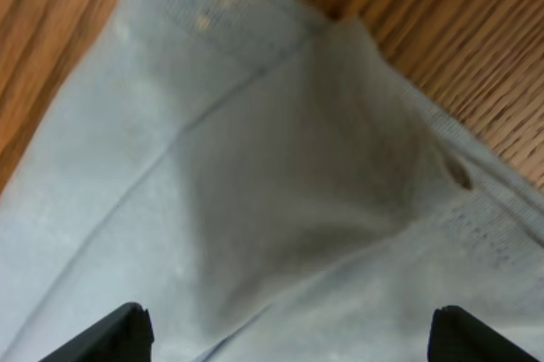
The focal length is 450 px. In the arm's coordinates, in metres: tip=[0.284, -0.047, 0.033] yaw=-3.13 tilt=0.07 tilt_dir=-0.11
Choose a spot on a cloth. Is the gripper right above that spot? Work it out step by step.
Cloth: pixel (252, 192)
Spot straight below the gripper: (299, 225)
Gap right in the image ≈ -0.014 m
Gap up in the image ≈ 0.010 m
Image right, in the arm's axes = (cos(yaw), sin(yaw)) = (cos(-3.13), sin(-3.13)) = (-1.000, -0.012)
Image up, in the arm's axes = (-sin(yaw), cos(yaw)) = (0.012, -1.000)
Move = gap right × image right + gap up × image up = -0.014 × (-1.000, -0.012) + 0.010 × (0.012, -1.000) = (0.014, -0.010) m
Goal = tip + move = (0.284, -0.047) + (0.014, -0.010) = (0.298, -0.057) m
Distance to move = √(0.014² + (-0.010)²) = 0.017 m
Lined up (within 0.02 m)? 0.017 < 0.02, so yes
